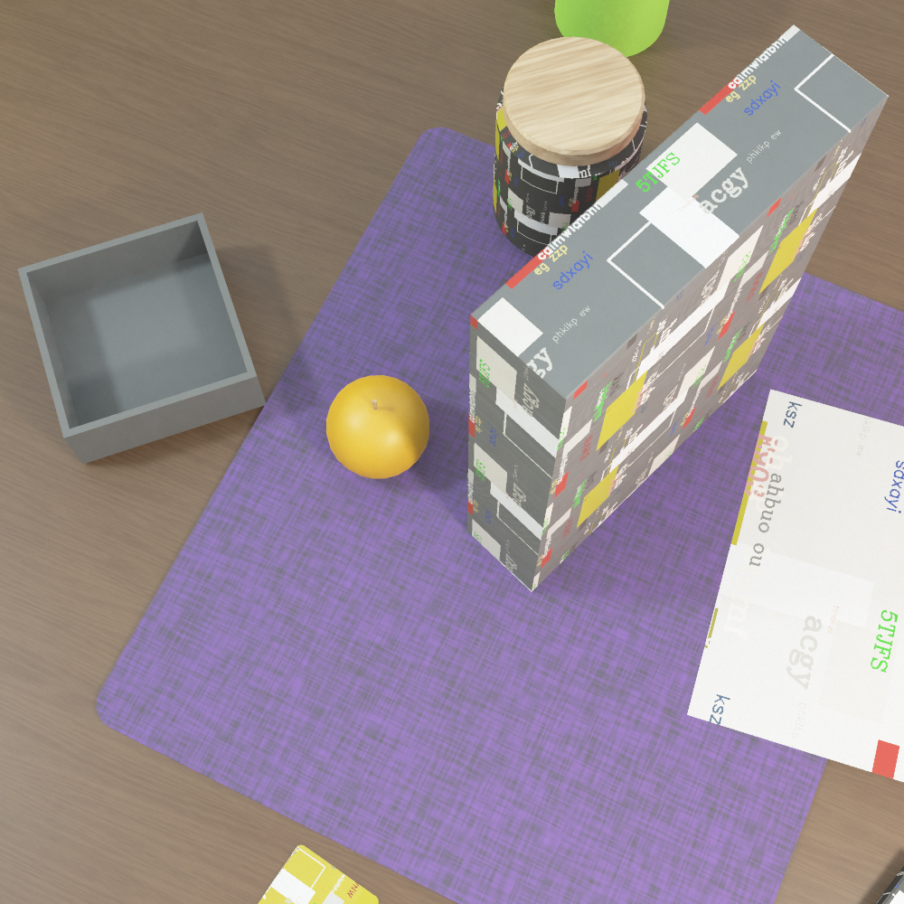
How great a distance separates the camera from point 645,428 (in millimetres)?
701

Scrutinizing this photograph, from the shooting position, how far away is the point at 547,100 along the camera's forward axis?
2.537 ft

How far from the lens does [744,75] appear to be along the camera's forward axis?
1.929 ft

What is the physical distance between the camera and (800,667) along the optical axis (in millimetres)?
779

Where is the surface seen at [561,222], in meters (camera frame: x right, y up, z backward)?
(0.066, 0.138, -0.824)

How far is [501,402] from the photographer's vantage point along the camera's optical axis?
23.46 inches

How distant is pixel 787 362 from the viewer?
848 millimetres

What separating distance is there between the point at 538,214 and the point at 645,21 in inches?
7.20

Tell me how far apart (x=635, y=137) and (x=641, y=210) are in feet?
0.772

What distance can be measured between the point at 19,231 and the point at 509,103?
33.8 cm

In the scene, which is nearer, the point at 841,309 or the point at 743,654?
the point at 743,654

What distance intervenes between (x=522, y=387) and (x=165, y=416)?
0.315 meters

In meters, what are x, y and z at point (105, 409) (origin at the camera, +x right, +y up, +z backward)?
(-0.212, 0.026, -0.836)

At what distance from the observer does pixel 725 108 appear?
22.91 inches

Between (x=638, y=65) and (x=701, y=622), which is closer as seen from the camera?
(x=701, y=622)

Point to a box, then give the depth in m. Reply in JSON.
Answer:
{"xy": [654, 303], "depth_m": 0.548}

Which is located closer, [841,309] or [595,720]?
[595,720]

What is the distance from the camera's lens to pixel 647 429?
0.710 meters
